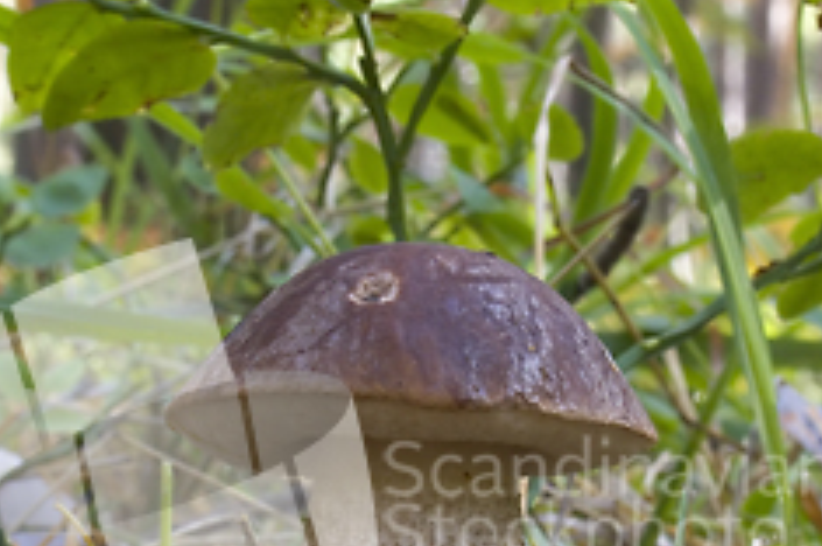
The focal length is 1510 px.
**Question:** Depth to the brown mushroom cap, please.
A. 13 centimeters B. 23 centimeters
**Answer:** B. 23 centimeters

